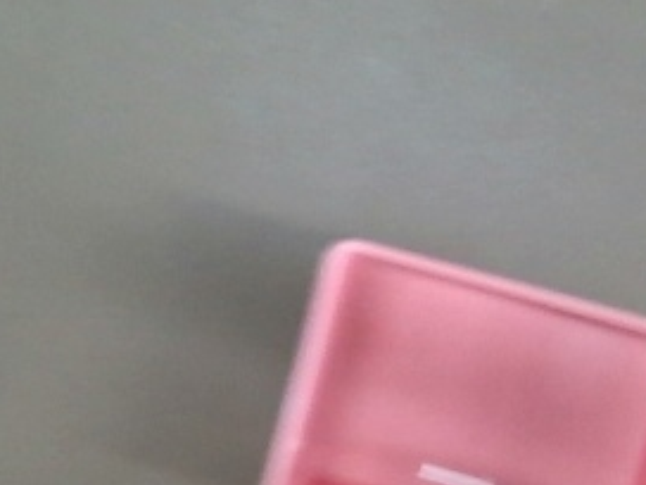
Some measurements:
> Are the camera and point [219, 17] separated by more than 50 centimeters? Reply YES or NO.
NO
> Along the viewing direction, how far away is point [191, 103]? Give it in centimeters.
Around 36.3 centimeters.
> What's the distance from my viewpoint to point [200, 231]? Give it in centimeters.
36.6 centimeters.
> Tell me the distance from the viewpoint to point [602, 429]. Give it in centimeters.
It's about 35.3 centimeters away.
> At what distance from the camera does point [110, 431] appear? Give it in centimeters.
Estimated at 37.4 centimeters.
